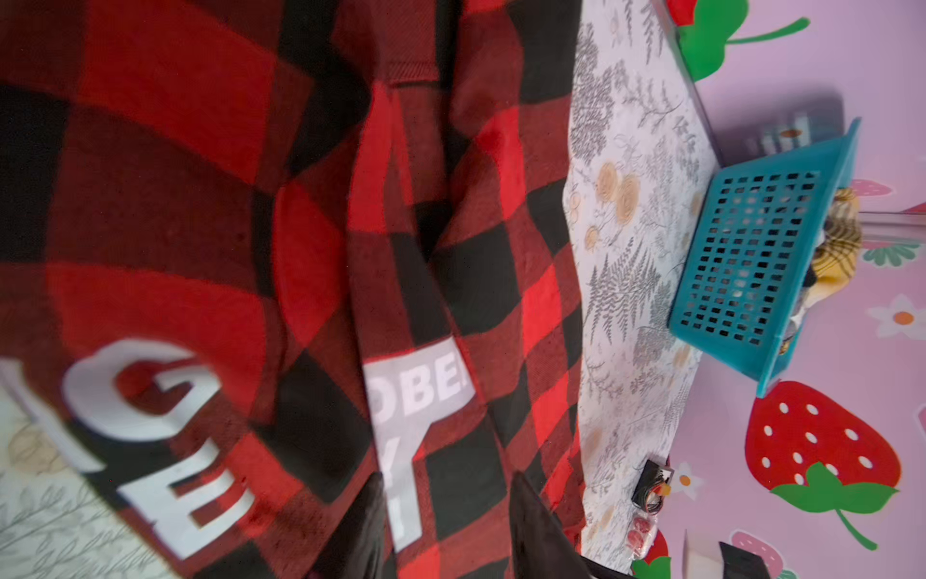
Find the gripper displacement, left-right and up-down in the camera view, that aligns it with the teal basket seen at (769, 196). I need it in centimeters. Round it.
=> Right by 33 cm, then up by 3 cm.
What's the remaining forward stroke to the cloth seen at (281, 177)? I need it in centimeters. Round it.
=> 5 cm.
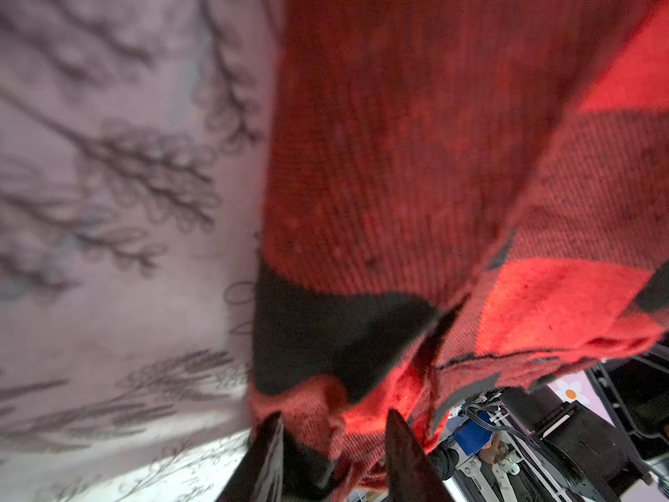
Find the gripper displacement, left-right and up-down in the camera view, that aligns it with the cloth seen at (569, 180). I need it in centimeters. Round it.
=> Right by 4 cm, then up by 8 cm.
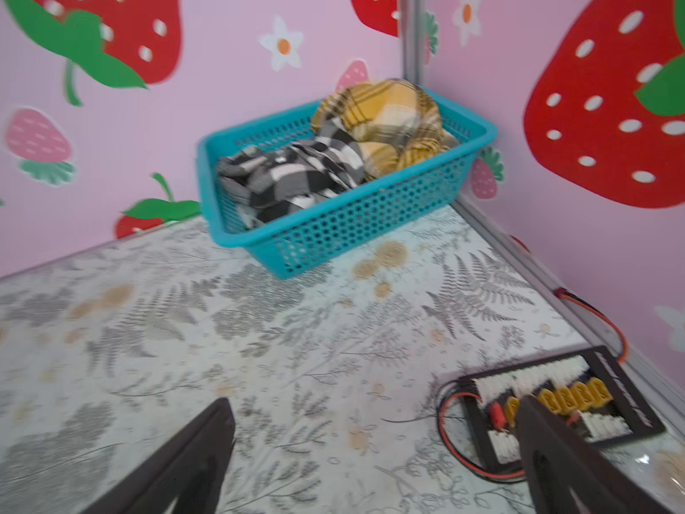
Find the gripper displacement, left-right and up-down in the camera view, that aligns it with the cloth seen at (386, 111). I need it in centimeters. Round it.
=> Right by 2 cm, then up by 7 cm.
